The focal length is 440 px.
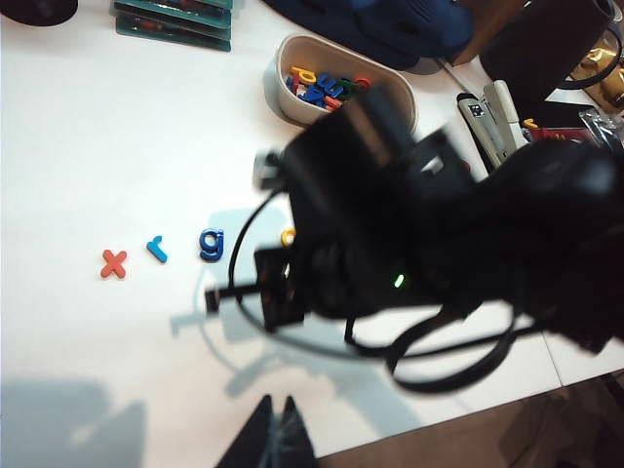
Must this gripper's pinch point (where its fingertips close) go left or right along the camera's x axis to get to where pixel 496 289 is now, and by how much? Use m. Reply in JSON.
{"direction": "right", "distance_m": 0.073}

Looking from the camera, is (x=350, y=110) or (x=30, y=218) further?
(x=30, y=218)

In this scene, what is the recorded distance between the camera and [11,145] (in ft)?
1.31

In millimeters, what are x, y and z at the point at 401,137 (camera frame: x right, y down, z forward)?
(35, -42, 191)

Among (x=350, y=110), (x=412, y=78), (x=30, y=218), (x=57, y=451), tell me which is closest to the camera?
(x=350, y=110)

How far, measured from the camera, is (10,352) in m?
0.34

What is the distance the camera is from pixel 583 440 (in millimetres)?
1478

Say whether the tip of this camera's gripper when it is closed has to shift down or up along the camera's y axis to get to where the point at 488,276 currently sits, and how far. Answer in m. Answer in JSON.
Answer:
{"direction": "up", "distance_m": 0.023}

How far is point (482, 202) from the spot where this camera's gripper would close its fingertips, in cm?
11.4

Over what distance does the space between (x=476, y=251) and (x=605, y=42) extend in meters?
0.88

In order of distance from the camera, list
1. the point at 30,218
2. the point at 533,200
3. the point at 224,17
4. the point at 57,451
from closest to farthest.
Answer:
the point at 533,200 → the point at 57,451 → the point at 30,218 → the point at 224,17

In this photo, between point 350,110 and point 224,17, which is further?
point 224,17

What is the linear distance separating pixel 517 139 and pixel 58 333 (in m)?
0.60

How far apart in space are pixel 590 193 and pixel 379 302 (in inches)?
4.14

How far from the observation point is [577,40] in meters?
0.67

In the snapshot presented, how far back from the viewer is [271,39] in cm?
58.9

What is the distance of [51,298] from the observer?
363 mm

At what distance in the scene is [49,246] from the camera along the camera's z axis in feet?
1.24

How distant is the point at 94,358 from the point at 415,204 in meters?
0.30

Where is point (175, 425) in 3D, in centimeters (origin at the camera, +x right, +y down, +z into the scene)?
(-11.8, 15.4, 36.0)

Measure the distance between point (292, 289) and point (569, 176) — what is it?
18.0cm

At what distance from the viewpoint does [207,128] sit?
1.610ft

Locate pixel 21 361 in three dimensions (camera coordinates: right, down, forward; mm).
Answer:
(-227, 96, 337)

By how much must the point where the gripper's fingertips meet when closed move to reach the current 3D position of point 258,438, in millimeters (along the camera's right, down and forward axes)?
(-2, 0, -12)

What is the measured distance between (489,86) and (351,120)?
540 mm

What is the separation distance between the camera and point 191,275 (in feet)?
1.37

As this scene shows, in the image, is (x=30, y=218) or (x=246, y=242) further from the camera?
(x=246, y=242)
